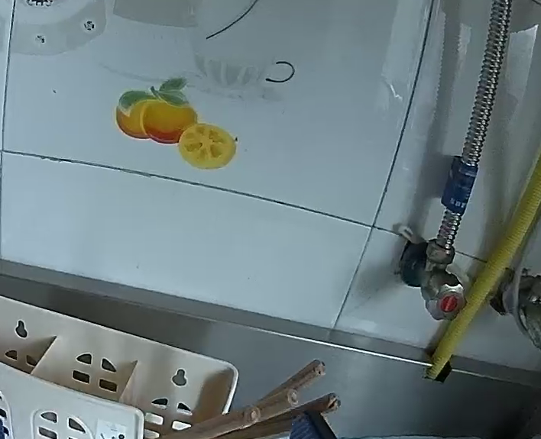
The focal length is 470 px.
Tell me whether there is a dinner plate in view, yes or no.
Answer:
No, none is visible.
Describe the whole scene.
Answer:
A white tiled wall with a printed fruit picture stands above a grey metallic-looking surface. On the right are a braided metal hose attached to a valve and a yellow hose. At the bottom are a cream plastic holder with cut-out holes and several brown wooden sticks.
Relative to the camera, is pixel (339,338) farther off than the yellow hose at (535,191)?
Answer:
Yep
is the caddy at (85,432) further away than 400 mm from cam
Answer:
Nope
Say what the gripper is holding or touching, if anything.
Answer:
Nothing that can be seen; no gripper is clearly visible.
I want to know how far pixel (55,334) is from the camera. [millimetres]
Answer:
It's about 301 mm away.
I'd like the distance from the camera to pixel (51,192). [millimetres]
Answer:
375 mm, roughly.
